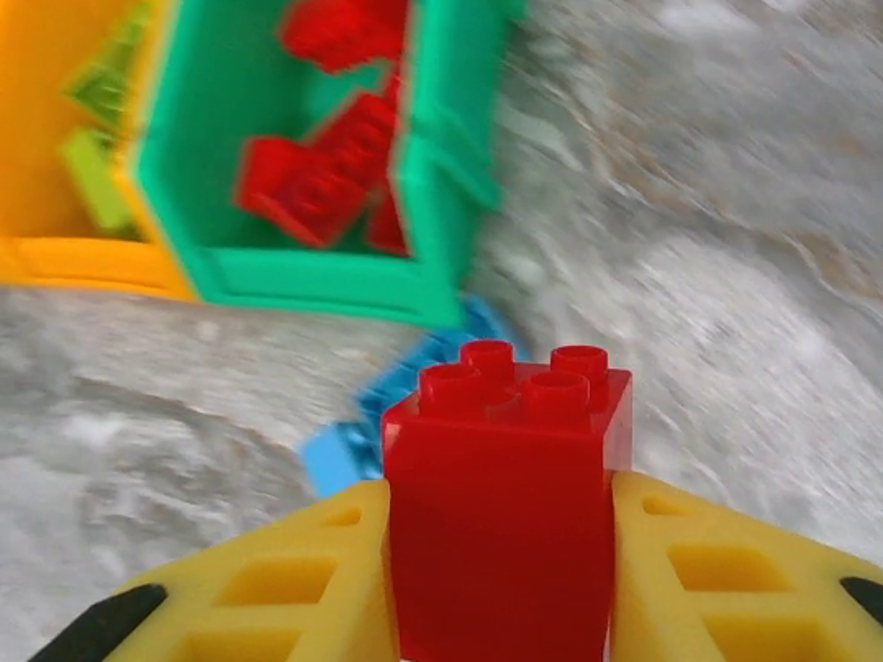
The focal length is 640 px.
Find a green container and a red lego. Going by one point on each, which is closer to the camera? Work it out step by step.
Green container: at (231, 89), depth ≈ 26.8 cm
Red lego: at (503, 451), depth ≈ 8.3 cm
Depths: 8.3 < 26.8
Closer: red lego
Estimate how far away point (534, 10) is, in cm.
28.6
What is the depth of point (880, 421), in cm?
20.7
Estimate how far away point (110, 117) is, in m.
0.31
